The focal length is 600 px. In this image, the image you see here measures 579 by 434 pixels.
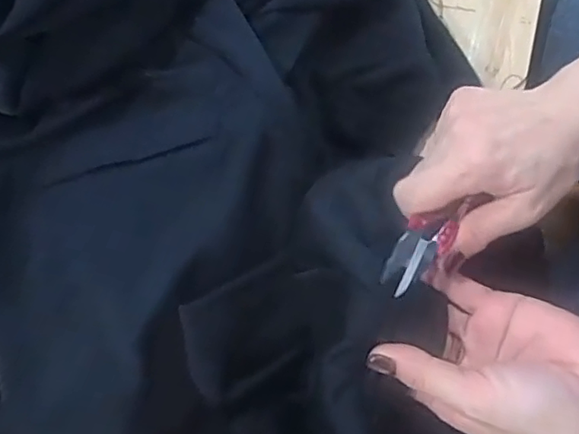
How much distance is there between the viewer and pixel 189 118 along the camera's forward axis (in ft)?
1.329

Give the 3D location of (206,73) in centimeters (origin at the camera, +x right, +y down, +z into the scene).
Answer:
(-5.1, -9.4, 40.6)

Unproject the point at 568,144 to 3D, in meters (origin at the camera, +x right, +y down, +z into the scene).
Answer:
(0.151, -0.038, 0.304)

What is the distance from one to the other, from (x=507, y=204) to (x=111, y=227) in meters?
0.243

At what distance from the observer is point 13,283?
409 millimetres

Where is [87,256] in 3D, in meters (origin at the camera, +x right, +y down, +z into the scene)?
(-0.113, 0.019, 0.412)

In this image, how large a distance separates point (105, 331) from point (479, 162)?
0.243 m

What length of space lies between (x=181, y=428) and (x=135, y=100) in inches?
8.56

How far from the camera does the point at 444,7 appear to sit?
1.549ft

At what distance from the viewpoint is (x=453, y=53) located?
46.3 centimetres

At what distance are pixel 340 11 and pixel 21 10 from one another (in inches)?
7.91

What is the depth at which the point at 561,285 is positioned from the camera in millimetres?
439

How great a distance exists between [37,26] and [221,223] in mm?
152

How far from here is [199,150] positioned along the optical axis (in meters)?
0.406

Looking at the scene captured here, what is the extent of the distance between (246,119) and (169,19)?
9.9 cm

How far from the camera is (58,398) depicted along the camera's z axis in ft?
1.403

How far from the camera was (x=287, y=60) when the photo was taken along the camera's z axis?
0.423 meters

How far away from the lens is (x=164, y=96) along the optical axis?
0.413 metres
